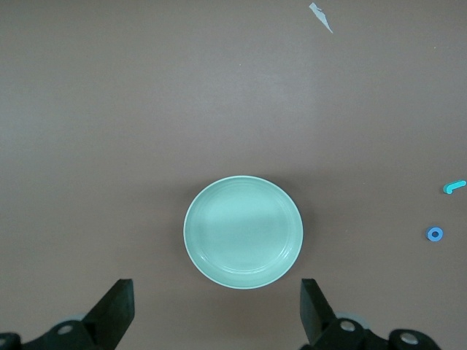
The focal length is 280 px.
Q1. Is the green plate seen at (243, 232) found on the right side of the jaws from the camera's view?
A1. yes

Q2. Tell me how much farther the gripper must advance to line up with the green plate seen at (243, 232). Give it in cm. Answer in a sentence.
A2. That'd be 32.0 centimeters.

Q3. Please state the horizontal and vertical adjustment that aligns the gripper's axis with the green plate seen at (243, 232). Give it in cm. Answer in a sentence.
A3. The gripper should go 2.3 centimeters right and 5.9 centimeters down.

